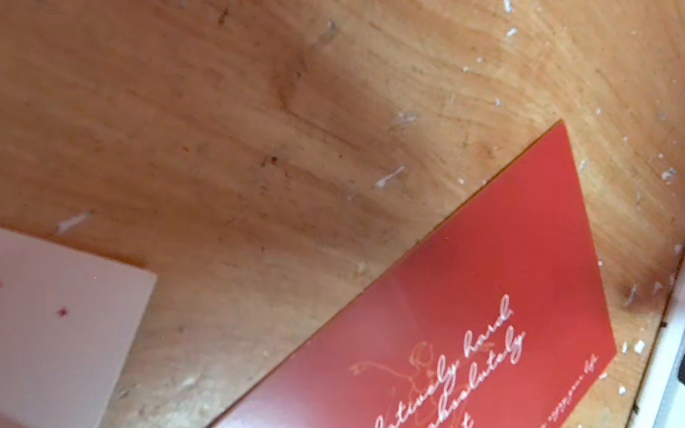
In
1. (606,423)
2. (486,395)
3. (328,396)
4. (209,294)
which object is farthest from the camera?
(606,423)

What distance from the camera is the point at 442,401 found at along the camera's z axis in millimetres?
141

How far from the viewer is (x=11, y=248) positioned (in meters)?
0.081

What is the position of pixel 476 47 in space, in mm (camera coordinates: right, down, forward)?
(32, -38, 122)

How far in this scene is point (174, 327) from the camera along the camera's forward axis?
0.319 ft

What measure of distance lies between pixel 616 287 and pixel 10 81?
0.181 metres

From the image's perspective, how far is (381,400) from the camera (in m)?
0.129

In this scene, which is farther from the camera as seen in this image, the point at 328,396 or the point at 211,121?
the point at 328,396

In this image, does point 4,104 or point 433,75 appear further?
point 433,75

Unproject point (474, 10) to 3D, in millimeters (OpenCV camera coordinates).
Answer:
(31, -45, 120)

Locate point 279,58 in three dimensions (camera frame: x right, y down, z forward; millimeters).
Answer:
(-12, -28, 98)

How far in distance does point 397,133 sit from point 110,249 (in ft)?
0.209

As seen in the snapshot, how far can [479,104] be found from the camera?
0.416 ft

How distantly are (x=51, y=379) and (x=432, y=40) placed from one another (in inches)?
3.90

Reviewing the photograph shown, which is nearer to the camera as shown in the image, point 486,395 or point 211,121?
point 211,121

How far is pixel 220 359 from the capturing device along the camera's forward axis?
4.08 inches

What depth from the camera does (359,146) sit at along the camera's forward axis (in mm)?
111

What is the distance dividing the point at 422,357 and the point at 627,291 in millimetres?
93

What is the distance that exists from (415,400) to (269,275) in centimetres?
5.7

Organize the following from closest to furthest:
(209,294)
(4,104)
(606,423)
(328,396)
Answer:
(4,104) < (209,294) < (328,396) < (606,423)

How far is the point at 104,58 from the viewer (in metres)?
0.082

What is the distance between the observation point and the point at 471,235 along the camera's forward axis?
134mm

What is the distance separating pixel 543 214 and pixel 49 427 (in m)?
0.129
